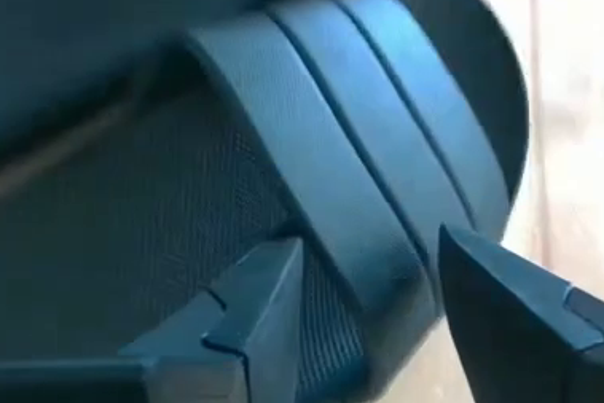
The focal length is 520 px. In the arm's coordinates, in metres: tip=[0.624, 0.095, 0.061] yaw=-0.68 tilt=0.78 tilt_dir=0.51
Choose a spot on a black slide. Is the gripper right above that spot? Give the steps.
Black slide: pixel (354, 190)
Going straight down, the gripper lands at: (387, 247)
Gap right in the image ≈ -0.008 m
Gap up in the image ≈ 0.012 m
Image right, in the arm's axes = (cos(yaw), sin(yaw)) = (cos(-0.68), sin(-0.68)) = (0.778, -0.629)
Image up, in the arm's axes = (-sin(yaw), cos(yaw)) = (0.629, 0.778)
Move = gap right * image right + gap up * image up = -0.008 * (0.778, -0.629) + 0.012 * (0.629, 0.778) = (0.001, 0.014) m
Goal = tip + move = (0.624, 0.095) + (0.001, 0.014) = (0.625, 0.109) m
Length of the move = sqrt(0.001^2 + 0.014^2) = 0.014 m
Lined up (within 0.02 m)? 0.014 < 0.02, so yes
